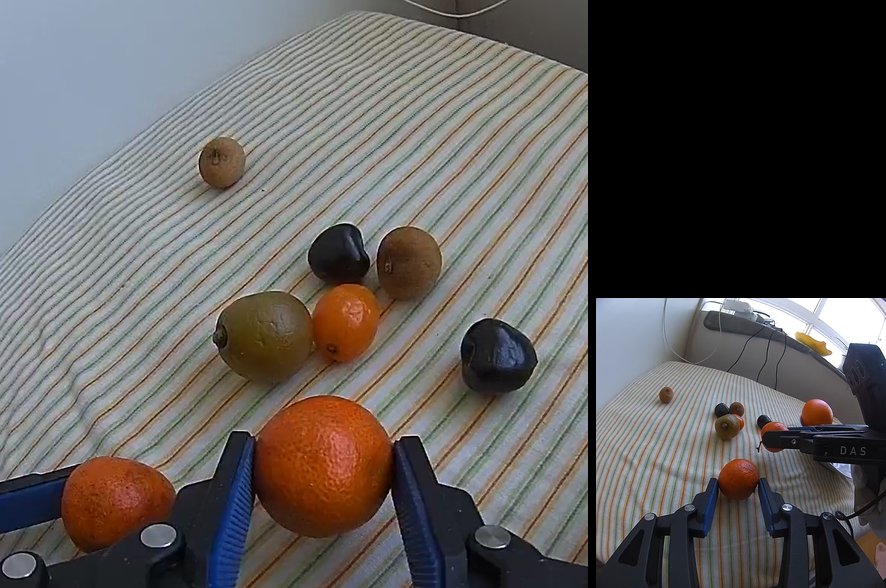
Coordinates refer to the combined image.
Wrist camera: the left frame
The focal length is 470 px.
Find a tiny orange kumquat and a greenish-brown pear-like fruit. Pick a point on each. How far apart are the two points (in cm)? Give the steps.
Tiny orange kumquat: pixel (347, 320), depth ≈ 16.3 cm
Greenish-brown pear-like fruit: pixel (265, 336), depth ≈ 15.4 cm
Difference across the image ≈ 2.8 cm
Depth difference = 16.3 - 15.4 = 0.9 cm
Total distance = √(difference across the image² + depth difference²) = √(2.8² + 0.9²) = 2.9 cm
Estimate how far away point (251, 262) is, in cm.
20.8
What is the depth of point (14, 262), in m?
0.266
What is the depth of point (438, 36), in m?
0.279
